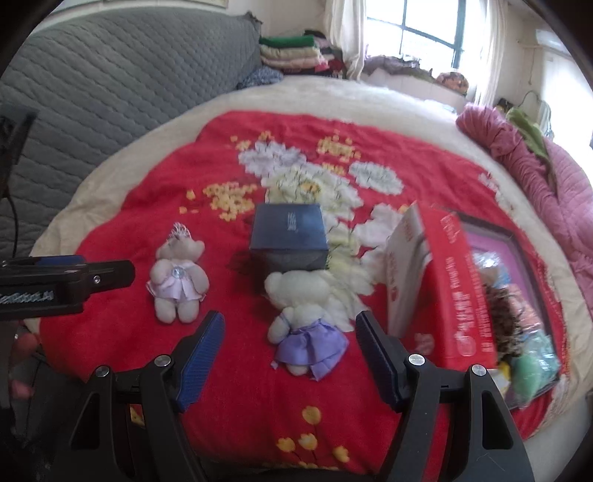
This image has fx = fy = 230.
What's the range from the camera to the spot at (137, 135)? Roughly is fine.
54 centimeters

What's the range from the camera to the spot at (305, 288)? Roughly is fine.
21 centimeters

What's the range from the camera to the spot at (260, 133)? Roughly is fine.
49 centimeters

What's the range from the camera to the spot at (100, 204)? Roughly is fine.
33 centimeters

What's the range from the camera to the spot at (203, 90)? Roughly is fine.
80 centimeters

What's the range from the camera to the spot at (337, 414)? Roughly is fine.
16 centimeters

